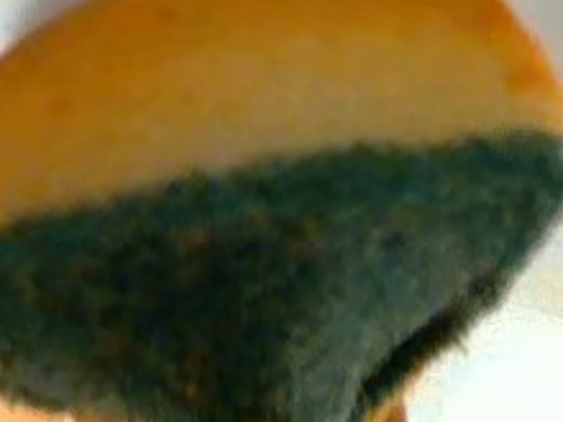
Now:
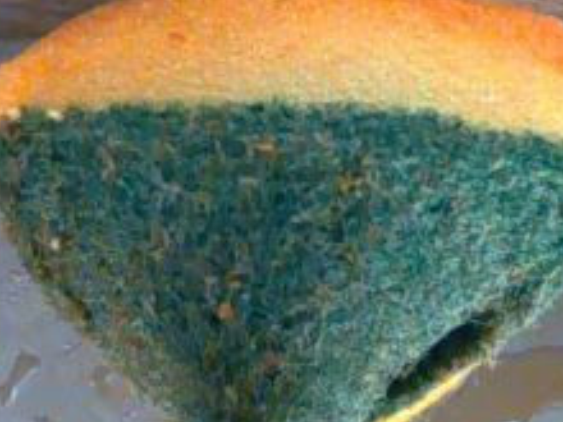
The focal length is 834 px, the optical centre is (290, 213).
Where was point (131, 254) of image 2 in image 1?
moved
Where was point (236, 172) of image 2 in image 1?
moved
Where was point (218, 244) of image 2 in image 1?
moved
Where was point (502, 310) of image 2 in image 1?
on the gripper
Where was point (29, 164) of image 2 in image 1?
moved
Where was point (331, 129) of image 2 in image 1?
moved
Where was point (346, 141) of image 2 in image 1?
moved
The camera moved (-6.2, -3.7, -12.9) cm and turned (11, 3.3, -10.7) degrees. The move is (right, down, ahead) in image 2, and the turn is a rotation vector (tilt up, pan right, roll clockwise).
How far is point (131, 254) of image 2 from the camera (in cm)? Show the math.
Same point in image 1: it moved, so can't triangulate
Depth by eye ≈ 7.9 cm
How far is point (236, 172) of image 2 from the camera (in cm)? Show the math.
Same point in image 1: it moved, so can't triangulate
Depth by eye ≈ 7.5 cm
